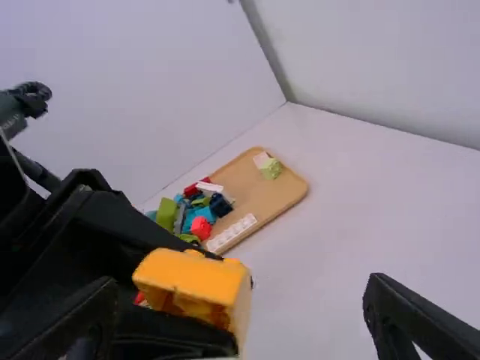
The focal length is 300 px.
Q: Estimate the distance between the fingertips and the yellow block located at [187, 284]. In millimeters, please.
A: About 19 millimeters straight-line.
